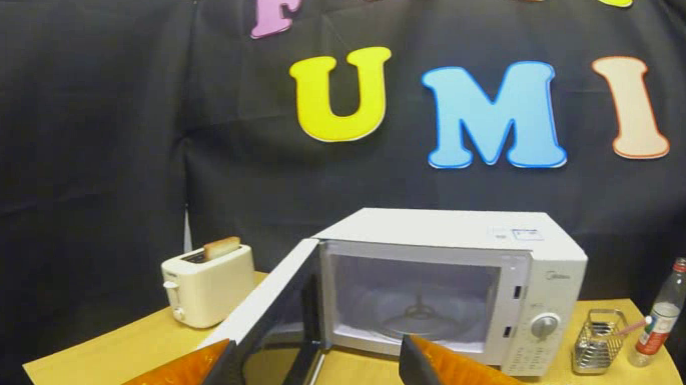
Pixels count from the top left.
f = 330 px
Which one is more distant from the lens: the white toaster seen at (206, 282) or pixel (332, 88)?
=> Pixel (332, 88).
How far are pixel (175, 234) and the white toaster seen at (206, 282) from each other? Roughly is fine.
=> About 55 centimetres.
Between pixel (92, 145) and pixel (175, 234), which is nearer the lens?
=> Pixel (92, 145).
